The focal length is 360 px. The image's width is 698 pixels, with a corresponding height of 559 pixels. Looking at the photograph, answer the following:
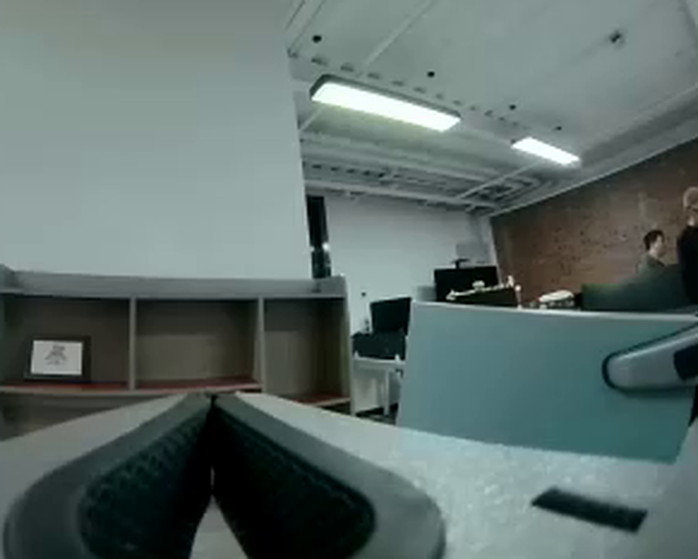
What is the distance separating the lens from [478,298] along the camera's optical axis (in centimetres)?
297.3

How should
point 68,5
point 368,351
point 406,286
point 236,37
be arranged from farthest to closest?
point 406,286 > point 368,351 > point 236,37 > point 68,5

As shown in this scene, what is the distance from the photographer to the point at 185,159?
92.3 centimetres

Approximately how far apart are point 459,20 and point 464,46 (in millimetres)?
299

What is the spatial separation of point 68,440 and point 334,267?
433.6cm

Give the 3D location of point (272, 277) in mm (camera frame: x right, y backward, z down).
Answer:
(-218, -1050, -4)

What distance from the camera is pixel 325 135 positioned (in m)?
3.13

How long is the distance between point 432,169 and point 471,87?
1326 millimetres

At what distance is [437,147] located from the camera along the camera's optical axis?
159.55 inches

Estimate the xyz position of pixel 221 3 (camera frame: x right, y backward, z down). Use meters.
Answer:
(-0.403, -1.081, -1.053)

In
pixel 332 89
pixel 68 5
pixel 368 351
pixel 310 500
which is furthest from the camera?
pixel 368 351

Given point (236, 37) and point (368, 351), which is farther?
point (368, 351)

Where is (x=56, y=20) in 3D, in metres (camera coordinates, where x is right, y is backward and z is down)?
(-0.853, -0.691, -0.825)

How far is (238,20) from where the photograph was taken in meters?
1.11

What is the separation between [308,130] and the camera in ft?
9.78

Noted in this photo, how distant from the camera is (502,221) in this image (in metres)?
6.34

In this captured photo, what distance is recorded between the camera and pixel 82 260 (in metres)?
0.72

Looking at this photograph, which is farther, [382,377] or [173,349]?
[382,377]

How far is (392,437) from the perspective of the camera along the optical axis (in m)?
0.09

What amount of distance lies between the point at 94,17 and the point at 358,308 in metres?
4.04

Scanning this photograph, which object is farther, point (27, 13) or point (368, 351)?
point (368, 351)

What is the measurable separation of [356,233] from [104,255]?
4.01 metres

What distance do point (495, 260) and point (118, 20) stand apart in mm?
6493
